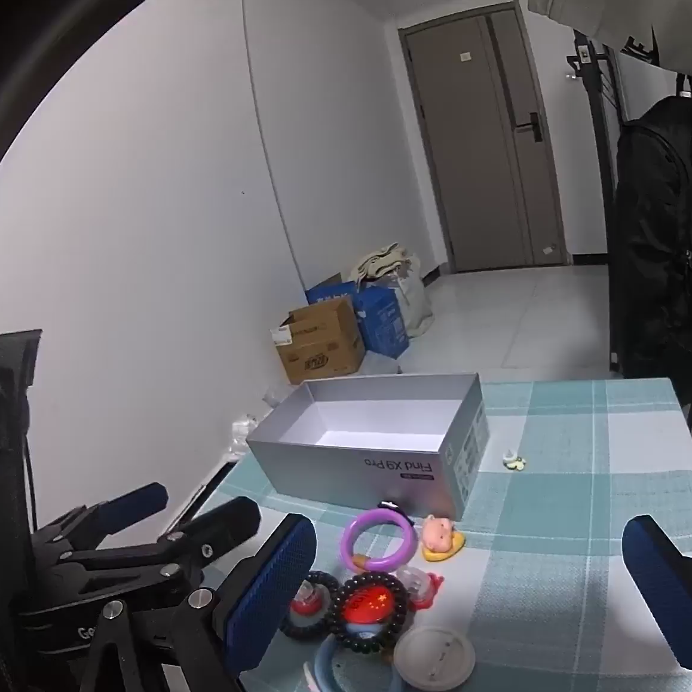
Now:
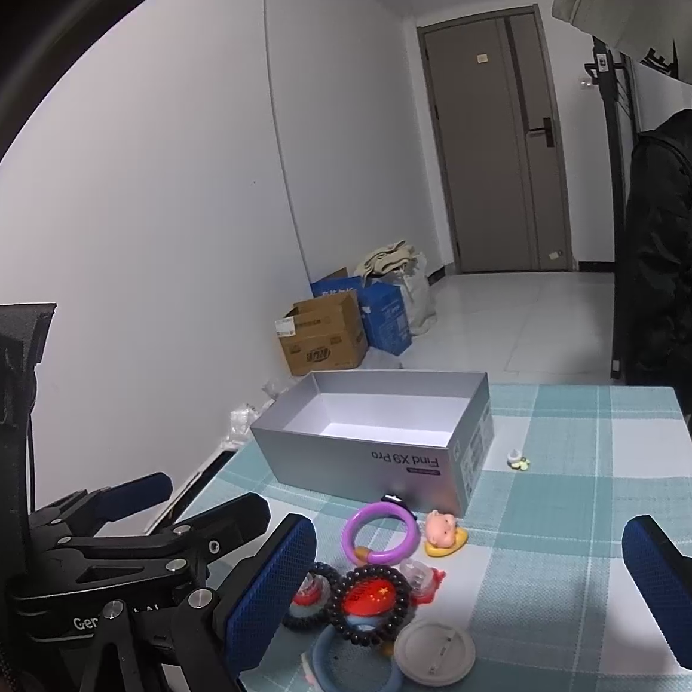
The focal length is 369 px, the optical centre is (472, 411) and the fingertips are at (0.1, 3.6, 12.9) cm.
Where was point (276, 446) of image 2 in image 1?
[273, 458]
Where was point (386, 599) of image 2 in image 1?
[384, 606]
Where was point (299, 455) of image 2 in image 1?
[295, 465]
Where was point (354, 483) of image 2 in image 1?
[350, 491]
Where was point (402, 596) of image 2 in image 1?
[400, 602]
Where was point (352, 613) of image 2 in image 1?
[352, 621]
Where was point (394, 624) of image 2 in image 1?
[393, 631]
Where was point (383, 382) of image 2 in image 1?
[376, 388]
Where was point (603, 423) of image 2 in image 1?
[599, 418]
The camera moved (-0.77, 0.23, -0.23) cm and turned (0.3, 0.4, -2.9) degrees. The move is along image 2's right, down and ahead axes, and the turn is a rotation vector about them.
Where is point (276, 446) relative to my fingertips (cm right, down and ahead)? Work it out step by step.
Same point in image 1: (273, 458)
Lens distortion: too large to triangulate
Estimated depth ≈ 27.1 cm
Right of the camera ≈ -16.0 cm
Down from the camera ≈ 2.9 cm
From the fingertips = (right, down, depth) − fingertips = (-16.0, 2.9, 27.1) − (0.1, 3.6, 12.9) = (-16.1, -0.7, 14.2) cm
Would the fingertips close on that exact spot? no
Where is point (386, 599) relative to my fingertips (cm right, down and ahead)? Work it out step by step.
Same point in image 1: (384, 606)
Lens distortion: too large to triangulate
Estimated depth ≈ 18.7 cm
Right of the camera ≈ -4.9 cm
Down from the camera ≈ 10.8 cm
From the fingertips = (right, down, depth) − fingertips = (-4.9, 10.8, 18.7) − (0.1, 3.6, 12.9) = (-5.0, 7.2, 5.8) cm
Would the fingertips close on that exact spot? no
